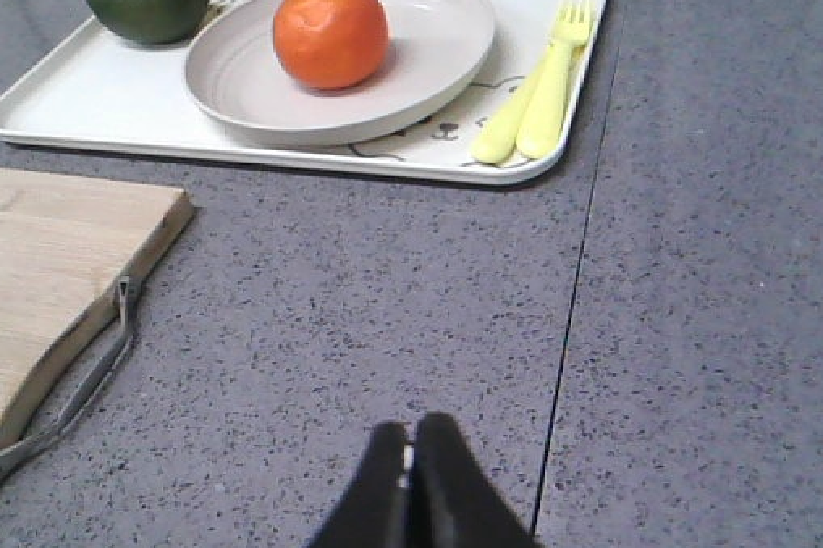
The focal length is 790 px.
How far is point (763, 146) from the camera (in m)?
0.421
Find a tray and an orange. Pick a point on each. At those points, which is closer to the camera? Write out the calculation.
Tray: pixel (102, 94), depth ~ 54.8 cm
Orange: pixel (329, 21), depth ~ 46.5 cm
Depths: 46.5 < 54.8
Closer to the camera: orange
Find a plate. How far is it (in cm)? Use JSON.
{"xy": [440, 16], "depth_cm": 56.1}
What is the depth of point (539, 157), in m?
0.422
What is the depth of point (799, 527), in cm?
27.1
